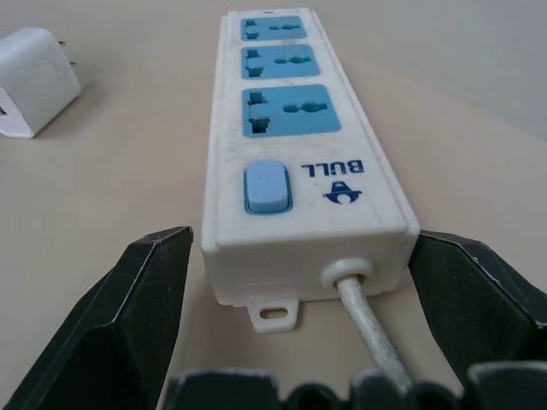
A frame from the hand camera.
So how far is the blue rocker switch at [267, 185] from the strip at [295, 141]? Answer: Approximately 24 mm.
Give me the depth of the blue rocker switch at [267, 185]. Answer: Approximately 89 mm.
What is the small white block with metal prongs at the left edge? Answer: It looks like a plug-in charger or power adapter.
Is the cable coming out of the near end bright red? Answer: No, the cable is white or pale grey.
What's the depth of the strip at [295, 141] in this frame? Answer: Approximately 106 mm.
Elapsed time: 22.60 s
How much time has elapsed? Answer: 22.60 s
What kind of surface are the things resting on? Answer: A plain, smooth beige surface.
